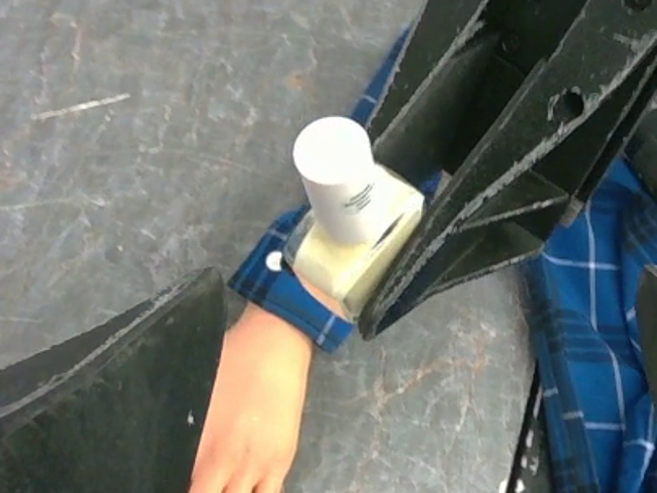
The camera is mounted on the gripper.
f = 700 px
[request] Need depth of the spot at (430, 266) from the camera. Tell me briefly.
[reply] Somewhere near 0.192 metres.
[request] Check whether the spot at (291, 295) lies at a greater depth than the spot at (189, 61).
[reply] No.
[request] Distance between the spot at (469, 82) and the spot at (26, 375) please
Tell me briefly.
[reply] Roughly 0.151 metres.
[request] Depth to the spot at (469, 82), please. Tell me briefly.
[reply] 0.208 metres, roughly.
